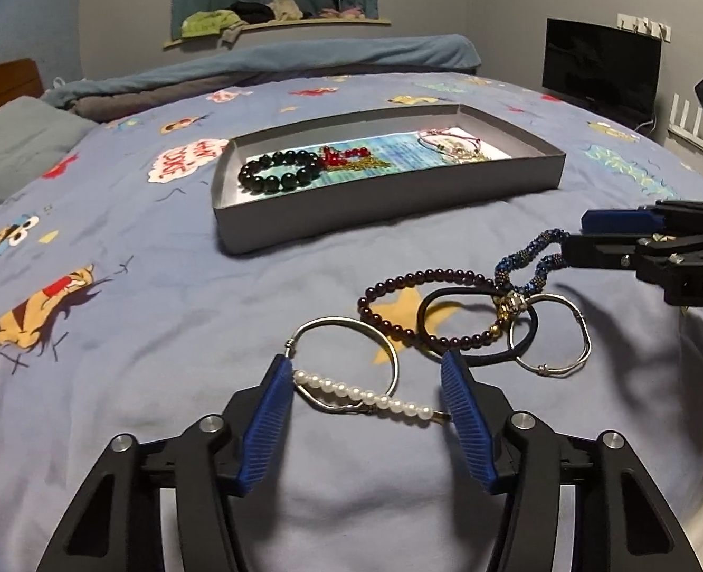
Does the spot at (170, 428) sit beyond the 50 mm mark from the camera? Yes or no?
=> yes
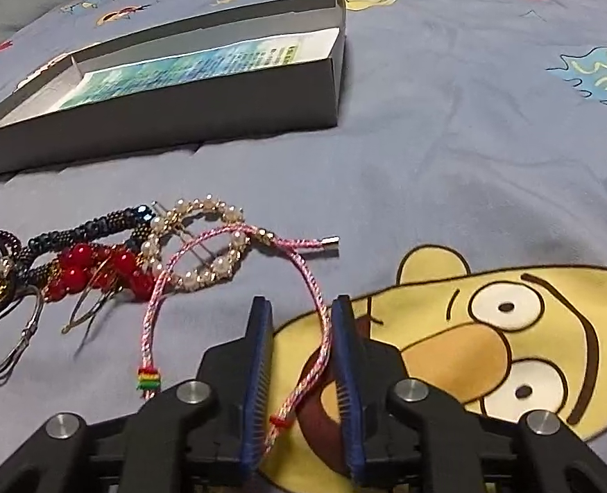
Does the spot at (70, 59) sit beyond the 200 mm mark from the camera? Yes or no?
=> yes
